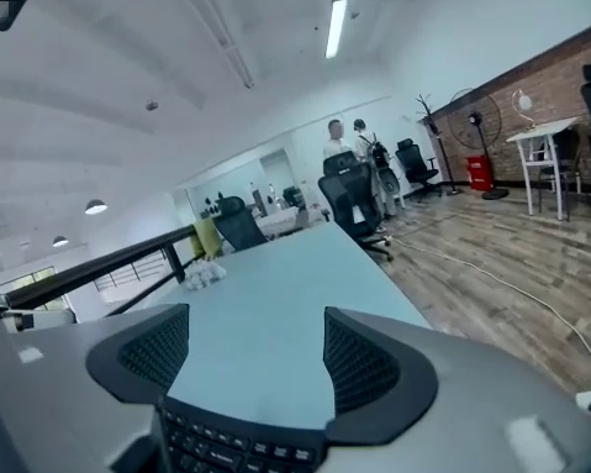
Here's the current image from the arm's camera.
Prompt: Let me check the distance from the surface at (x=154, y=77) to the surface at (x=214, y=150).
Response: Somewhere around 185.5 centimeters.

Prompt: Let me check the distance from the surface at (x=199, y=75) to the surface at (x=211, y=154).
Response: Somewhere around 162.2 centimeters.

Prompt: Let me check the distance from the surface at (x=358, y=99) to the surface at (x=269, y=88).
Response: Somewhere around 178.7 centimeters.

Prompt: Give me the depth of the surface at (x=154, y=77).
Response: Estimated at 177.3 centimeters.

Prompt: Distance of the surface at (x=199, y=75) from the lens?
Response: 225.4 centimeters or so.

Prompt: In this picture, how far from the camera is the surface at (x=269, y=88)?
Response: The camera is 306.6 centimeters from the surface at (x=269, y=88).

